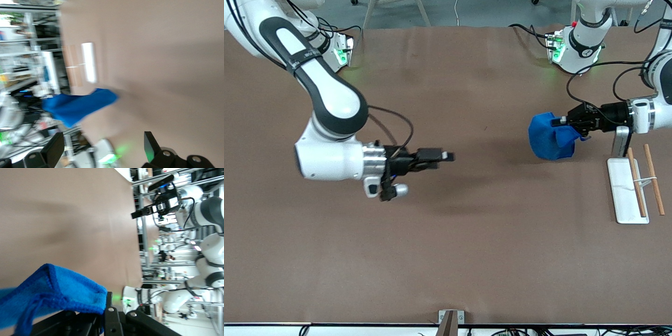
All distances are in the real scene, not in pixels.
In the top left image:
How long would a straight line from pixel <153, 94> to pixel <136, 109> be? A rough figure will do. 125 mm
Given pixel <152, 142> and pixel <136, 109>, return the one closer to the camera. pixel <152, 142>
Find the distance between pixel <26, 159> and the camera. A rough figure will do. 100 mm
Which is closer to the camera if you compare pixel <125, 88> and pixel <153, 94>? pixel <153, 94>
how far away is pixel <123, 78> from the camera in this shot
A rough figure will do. 555 mm
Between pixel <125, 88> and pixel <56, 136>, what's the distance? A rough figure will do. 446 mm
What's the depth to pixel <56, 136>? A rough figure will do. 136 mm
